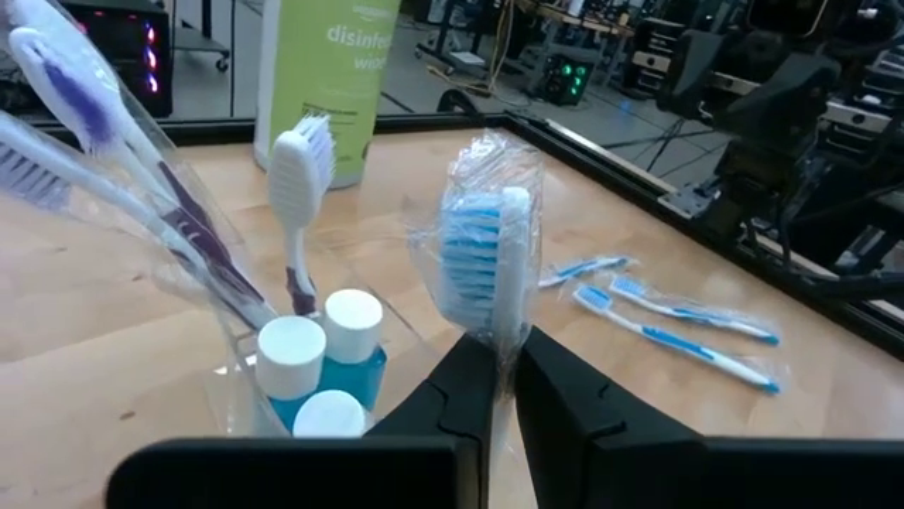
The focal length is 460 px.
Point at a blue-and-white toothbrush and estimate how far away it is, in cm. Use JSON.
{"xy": [626, 287], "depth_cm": 44.6}
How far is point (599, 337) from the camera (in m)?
0.37
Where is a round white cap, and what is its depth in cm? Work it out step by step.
Pixel: (290, 338)
Edges: (286, 398), (293, 317)
Size in the image = √((293 - 286)² + (398 - 317)²) = 81 px
Actual size ≈ 2.8 cm
Depth = focal length × actual size / size in the image = 460 × 2.8 / 81 = 15.9 cm
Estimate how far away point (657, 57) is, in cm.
35.5
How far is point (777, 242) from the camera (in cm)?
60.3
